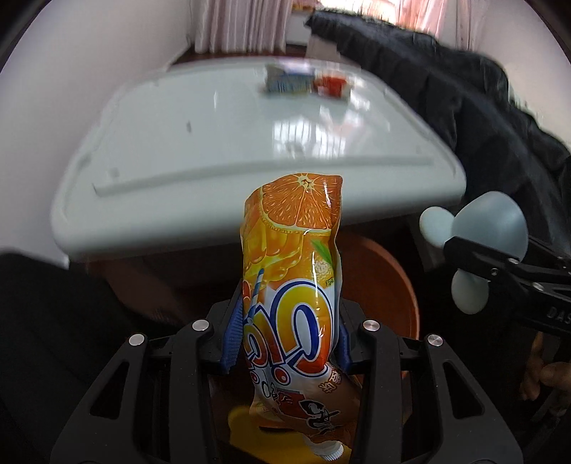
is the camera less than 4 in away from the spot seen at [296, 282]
Yes

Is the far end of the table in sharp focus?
No, it's a bit blurry

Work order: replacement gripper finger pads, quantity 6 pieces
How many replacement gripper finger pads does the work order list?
6 pieces

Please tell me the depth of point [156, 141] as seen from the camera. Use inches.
9.2 in

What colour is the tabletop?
White

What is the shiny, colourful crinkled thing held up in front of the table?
It looks like a crumpled, glossy snack wrapper.

